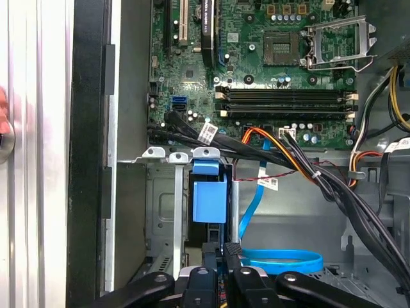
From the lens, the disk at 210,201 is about 164 mm away.
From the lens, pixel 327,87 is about 302 mm away.
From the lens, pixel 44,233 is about 337 mm away.
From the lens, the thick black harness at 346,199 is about 226 mm away.
